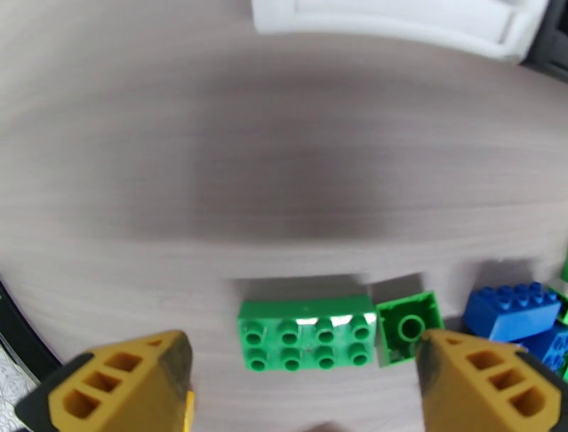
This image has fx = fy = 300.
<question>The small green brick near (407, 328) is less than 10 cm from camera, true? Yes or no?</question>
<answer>No.</answer>
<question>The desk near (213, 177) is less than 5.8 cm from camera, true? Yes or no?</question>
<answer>No.</answer>
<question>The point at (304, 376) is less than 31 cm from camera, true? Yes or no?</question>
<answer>Yes.</answer>
